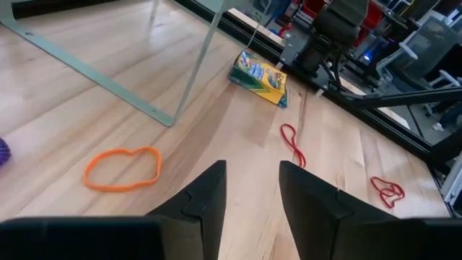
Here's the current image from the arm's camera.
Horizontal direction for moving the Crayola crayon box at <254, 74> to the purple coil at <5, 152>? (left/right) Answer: Left.
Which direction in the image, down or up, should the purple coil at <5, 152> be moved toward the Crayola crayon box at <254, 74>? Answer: Up.
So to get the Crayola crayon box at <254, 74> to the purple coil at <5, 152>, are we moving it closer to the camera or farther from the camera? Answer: Closer.
